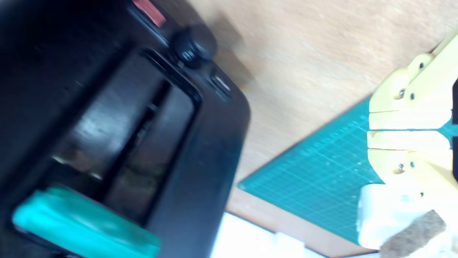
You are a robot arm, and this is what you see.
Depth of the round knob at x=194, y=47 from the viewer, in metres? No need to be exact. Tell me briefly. Measured from the camera, the round knob at x=194, y=47 is 0.22 m away.
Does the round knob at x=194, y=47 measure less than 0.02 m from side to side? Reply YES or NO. NO.
